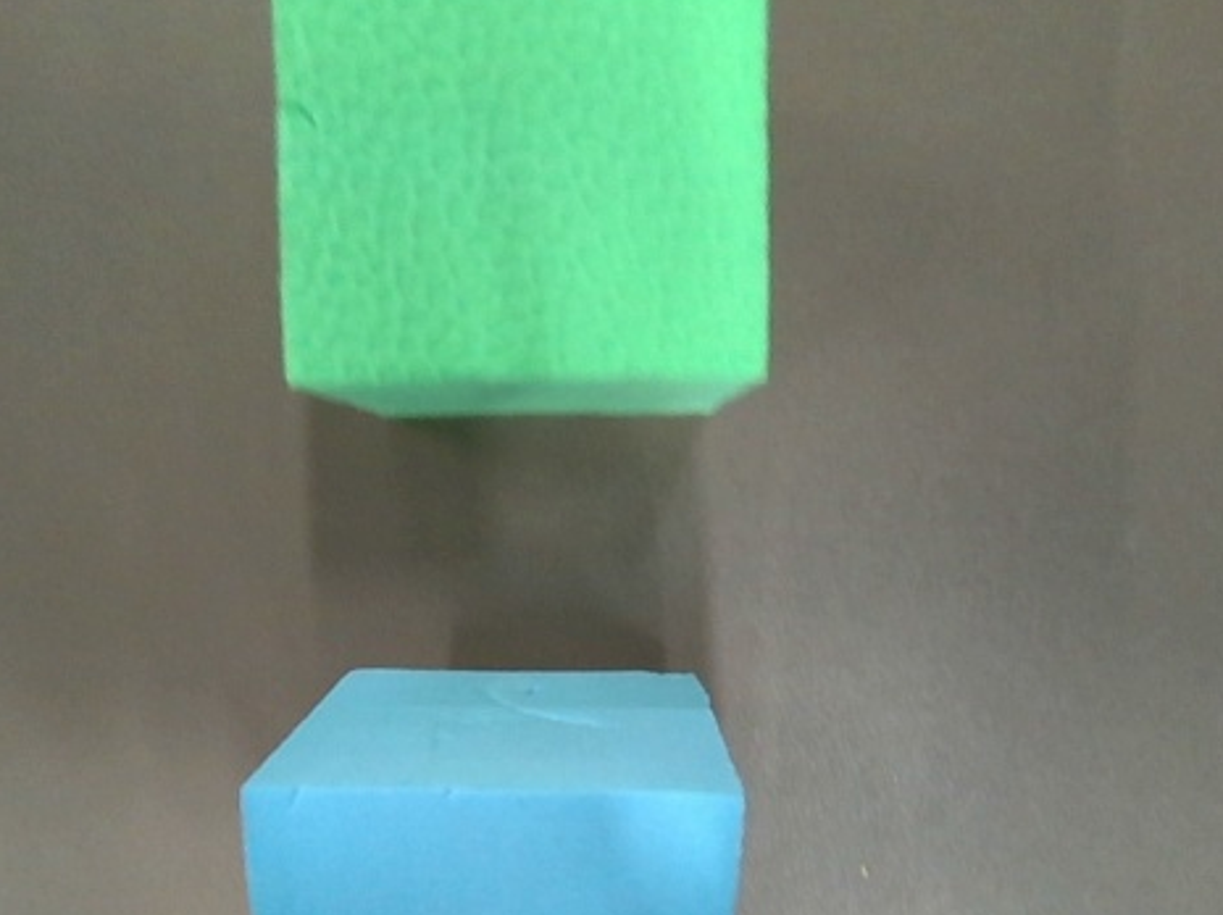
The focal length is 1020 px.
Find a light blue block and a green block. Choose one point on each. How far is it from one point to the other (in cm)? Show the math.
Light blue block: pixel (493, 858), depth ≈ 11.7 cm
Green block: pixel (527, 148), depth ≈ 12.0 cm
Offset across the image ≈ 8.3 cm
Depth offset = 12.0 - 11.7 = 0.3 cm
Distance = sqrt(offset across the image^2 + depth offset^2) = sqrt(8.3^2 + 0.3^2) = 8.3 cm
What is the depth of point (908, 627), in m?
0.187
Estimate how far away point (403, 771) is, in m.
0.122
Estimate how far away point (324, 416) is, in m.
0.183
